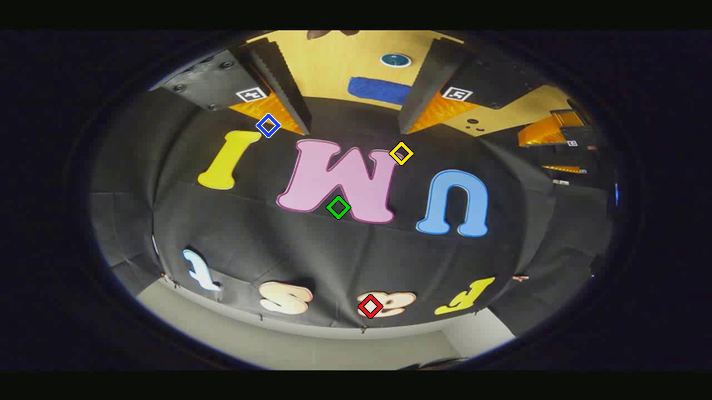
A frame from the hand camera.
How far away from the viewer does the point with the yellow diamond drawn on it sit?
0.561 metres
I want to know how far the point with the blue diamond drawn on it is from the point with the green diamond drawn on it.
0.458 metres
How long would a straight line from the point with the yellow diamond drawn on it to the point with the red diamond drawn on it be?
0.670 metres
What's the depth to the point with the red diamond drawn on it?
0.472 metres
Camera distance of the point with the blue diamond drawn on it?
0.550 metres
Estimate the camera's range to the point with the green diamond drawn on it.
0.512 metres
